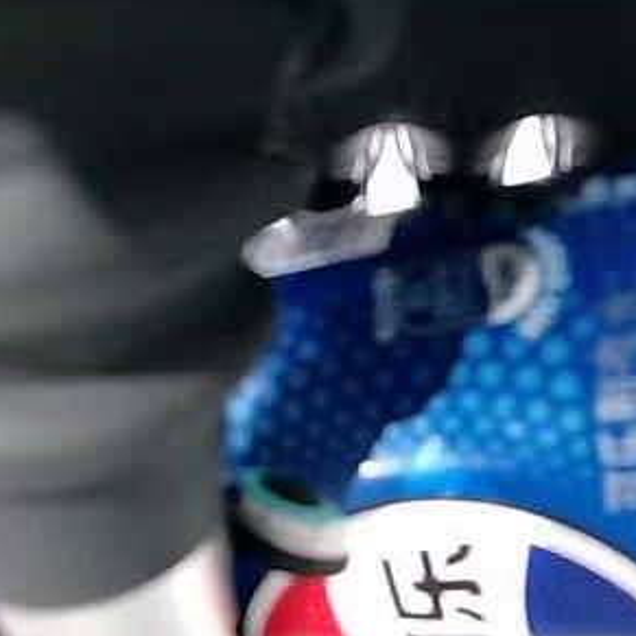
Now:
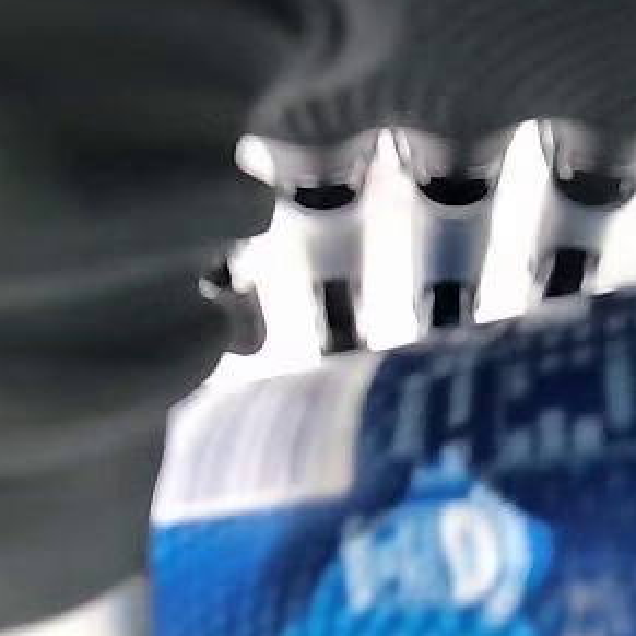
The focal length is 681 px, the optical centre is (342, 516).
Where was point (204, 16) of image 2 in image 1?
on the gripper
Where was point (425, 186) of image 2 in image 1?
on the gripper
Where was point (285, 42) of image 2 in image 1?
on the gripper
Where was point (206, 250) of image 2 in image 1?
on the gripper
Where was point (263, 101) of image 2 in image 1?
on the gripper
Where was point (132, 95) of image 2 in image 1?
on the gripper
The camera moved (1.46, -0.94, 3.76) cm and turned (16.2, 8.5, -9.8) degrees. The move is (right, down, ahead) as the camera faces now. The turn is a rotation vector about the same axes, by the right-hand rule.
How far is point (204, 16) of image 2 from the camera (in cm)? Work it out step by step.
Match in image 1: it moves with the camera, so can't triangulate
Depth by eye ~ 4.5 cm
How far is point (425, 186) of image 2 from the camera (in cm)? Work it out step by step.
Match in image 1: it moves with the camera, so can't triangulate
Depth by eye ~ 11.6 cm
